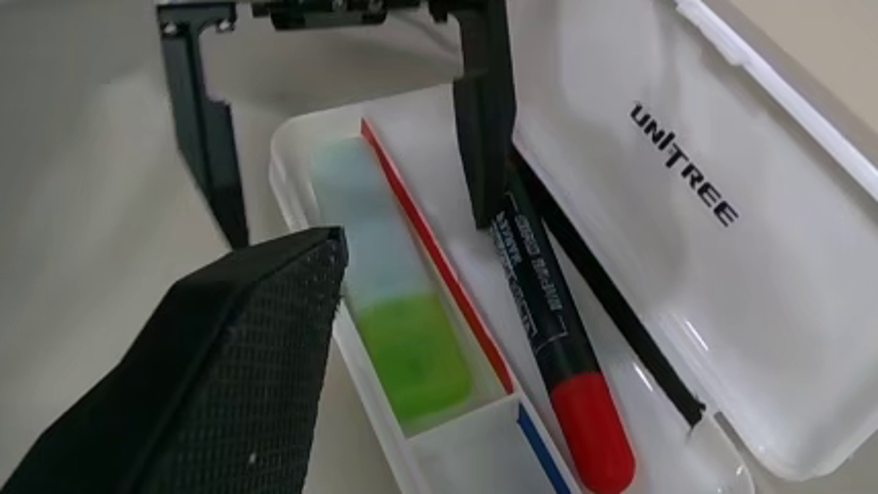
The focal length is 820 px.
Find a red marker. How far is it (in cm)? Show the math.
Position in the image: (554, 326)
Endpoints: (532, 345), (582, 327)
Apparent span = √((582 − 532)² + (345 − 327)²) = 53 px
True span ≈ 1.6 cm
Depth = focal length × true span ÷ apparent span = 820 × 1.6 ÷ 53 = 24.8 cm
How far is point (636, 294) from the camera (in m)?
0.281
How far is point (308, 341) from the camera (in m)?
0.089
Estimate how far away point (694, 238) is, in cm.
26.6
